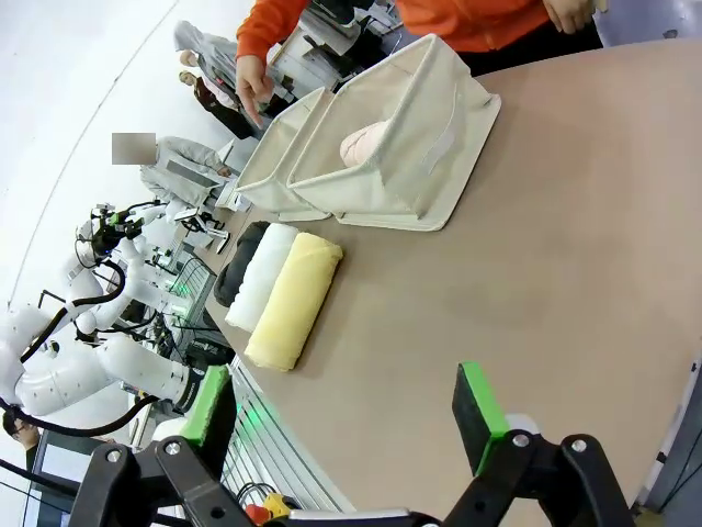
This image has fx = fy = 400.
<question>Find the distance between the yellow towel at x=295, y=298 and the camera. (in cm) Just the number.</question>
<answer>57.5</answer>
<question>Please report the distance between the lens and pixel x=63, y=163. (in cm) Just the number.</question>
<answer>399.4</answer>
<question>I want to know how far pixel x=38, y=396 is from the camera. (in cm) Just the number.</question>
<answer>69.2</answer>
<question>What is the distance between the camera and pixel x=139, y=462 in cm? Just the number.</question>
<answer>9.9</answer>
